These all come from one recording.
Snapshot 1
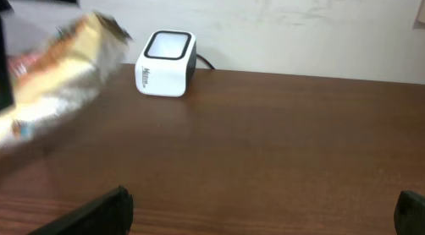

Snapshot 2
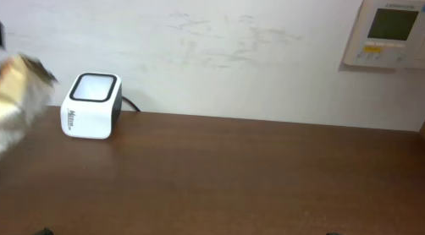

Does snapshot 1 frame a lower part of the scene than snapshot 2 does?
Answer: Yes
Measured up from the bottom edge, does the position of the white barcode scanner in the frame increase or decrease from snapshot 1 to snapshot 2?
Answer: Decrease
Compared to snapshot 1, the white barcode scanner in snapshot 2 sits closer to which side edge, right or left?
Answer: Left
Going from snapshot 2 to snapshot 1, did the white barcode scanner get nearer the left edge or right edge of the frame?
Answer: Right edge
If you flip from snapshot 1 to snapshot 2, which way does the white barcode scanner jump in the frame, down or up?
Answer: Down
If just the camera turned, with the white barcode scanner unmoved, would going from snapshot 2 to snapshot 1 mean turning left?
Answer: Yes
